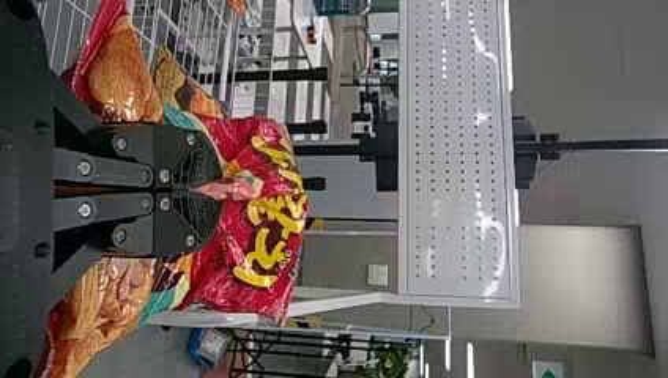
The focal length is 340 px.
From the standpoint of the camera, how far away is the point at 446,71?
0.615 meters

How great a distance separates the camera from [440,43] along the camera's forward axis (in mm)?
627

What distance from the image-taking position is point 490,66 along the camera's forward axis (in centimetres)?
61.1

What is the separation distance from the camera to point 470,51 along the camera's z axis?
24.42 inches
